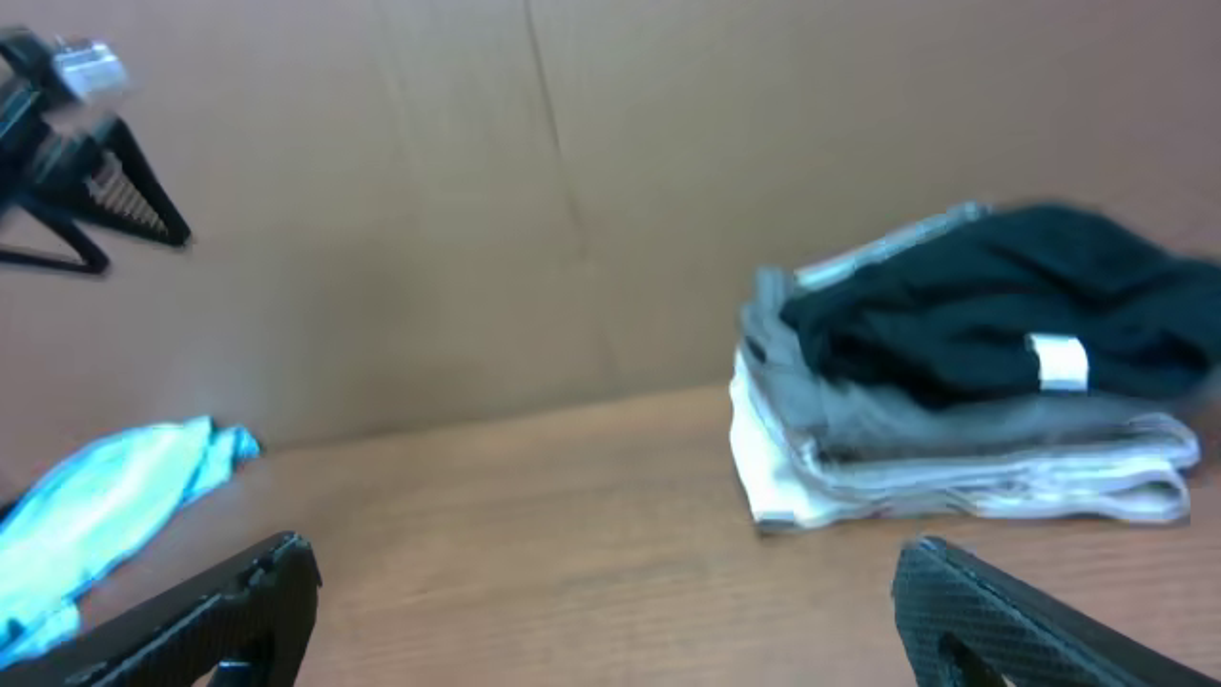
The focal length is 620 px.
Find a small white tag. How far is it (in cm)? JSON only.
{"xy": [1057, 350], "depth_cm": 37.3}
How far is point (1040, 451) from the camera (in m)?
0.38
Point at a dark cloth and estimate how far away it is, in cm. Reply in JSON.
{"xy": [1040, 270], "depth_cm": 43.7}
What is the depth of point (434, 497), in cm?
55.7
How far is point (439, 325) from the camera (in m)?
0.67
